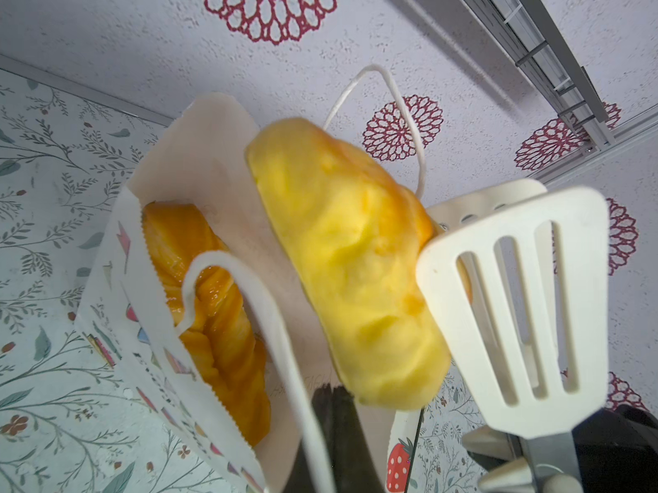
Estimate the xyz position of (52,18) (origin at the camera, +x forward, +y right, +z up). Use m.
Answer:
(0.348, -0.346, 0.269)

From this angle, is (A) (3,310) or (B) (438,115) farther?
(B) (438,115)

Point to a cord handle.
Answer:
(275,342)

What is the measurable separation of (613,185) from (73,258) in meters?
1.06

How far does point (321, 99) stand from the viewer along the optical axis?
0.50m

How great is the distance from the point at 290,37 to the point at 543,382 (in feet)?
1.54

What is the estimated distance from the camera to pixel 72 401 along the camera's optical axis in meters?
0.29

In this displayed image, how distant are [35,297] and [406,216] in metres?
0.41

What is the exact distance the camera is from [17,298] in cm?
29.2

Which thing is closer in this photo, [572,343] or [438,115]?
[572,343]

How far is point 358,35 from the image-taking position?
412 millimetres

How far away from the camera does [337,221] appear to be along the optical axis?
7.1cm

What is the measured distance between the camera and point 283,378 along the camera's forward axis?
8.0 centimetres

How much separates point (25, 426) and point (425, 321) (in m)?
0.39

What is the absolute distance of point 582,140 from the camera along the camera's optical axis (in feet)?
2.24

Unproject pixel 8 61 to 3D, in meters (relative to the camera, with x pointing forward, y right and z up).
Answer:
(0.369, -0.425, 0.232)

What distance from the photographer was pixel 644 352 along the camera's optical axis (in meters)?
0.59

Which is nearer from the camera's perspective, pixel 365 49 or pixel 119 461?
pixel 119 461
